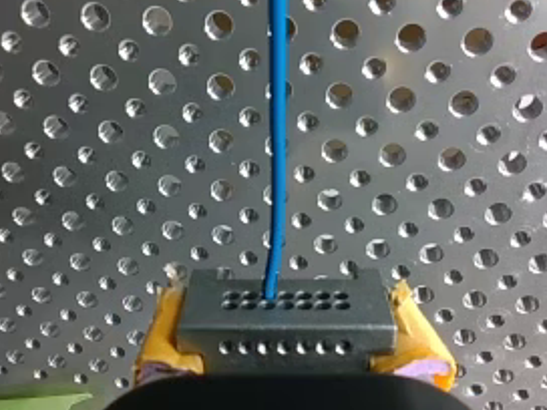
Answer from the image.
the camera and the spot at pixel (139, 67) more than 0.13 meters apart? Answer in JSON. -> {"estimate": true}
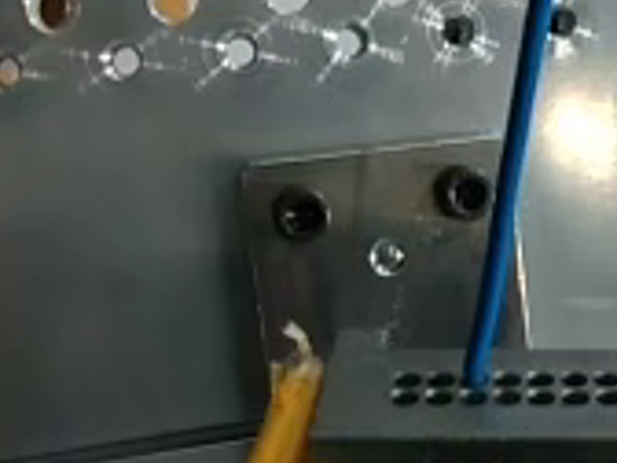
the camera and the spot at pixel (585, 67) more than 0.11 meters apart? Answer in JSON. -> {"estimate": true}
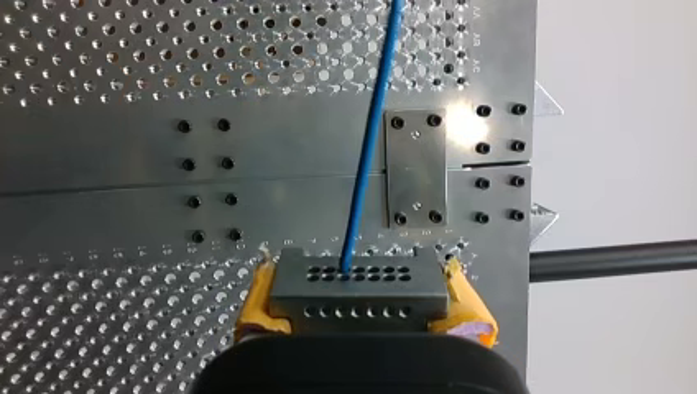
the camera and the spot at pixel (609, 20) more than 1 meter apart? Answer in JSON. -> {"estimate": false}
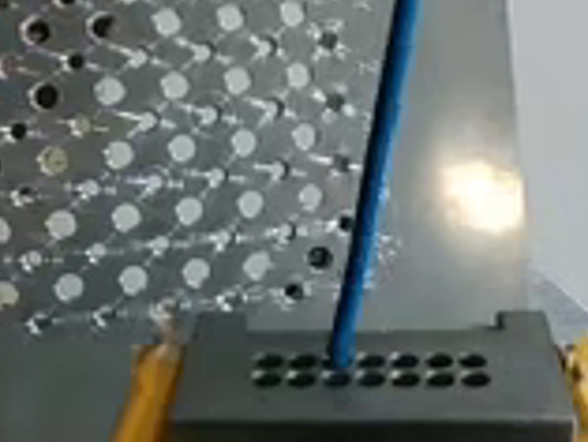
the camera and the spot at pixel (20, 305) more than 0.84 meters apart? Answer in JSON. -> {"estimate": false}
